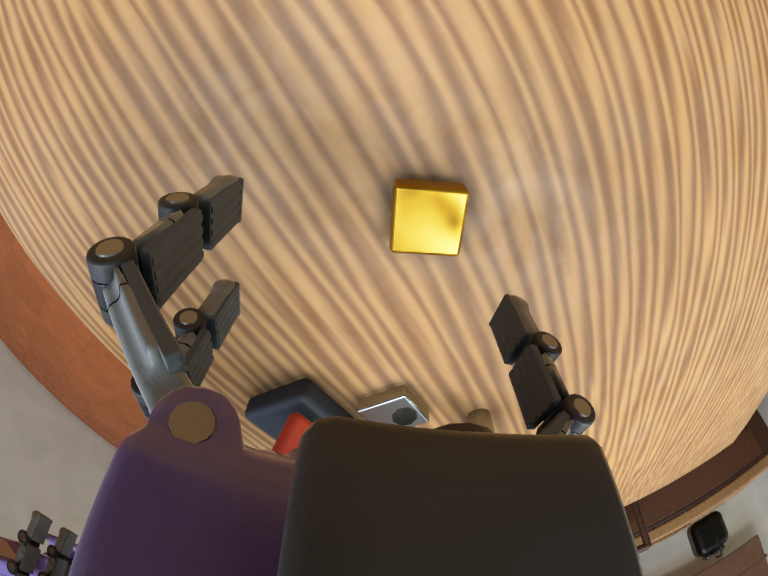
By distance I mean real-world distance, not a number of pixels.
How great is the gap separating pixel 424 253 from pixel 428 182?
45 mm

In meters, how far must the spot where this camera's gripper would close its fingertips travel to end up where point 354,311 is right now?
0.110

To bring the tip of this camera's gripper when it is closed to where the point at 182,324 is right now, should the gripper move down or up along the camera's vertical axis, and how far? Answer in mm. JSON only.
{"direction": "down", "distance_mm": 18}

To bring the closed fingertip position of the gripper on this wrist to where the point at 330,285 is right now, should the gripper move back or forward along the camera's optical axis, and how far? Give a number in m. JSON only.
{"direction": "forward", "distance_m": 0.092}

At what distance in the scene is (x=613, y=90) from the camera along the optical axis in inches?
6.12

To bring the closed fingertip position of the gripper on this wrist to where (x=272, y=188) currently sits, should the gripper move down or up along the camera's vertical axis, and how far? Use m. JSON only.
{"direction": "up", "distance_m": 0.062}

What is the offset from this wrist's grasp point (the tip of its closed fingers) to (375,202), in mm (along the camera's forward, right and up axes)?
(55, 0, 52)

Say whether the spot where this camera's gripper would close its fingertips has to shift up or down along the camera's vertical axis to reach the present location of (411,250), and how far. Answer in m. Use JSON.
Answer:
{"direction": "up", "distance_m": 0.021}

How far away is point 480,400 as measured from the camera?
32.7 centimetres

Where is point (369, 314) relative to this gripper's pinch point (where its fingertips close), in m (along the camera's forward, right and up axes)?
(0.107, -0.006, -0.024)

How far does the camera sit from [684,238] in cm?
21.3

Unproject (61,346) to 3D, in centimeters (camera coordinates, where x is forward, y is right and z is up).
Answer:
(148.1, -221.2, -40.1)

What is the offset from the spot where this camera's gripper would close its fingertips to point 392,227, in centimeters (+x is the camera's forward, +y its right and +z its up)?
(4.7, 1.0, 3.4)

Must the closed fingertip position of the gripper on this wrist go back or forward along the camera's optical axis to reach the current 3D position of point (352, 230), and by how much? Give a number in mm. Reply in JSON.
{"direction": "forward", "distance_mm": 67}

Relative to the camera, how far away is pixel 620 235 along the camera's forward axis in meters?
0.216

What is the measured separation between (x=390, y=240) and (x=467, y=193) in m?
0.056

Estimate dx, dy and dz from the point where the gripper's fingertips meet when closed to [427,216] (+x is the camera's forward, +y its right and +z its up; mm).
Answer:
(41, 31, 40)

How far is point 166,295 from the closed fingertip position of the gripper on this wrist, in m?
0.092

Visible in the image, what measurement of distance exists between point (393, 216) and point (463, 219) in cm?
4.3

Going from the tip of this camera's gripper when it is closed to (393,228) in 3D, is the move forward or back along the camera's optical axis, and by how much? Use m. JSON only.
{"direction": "forward", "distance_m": 0.047}
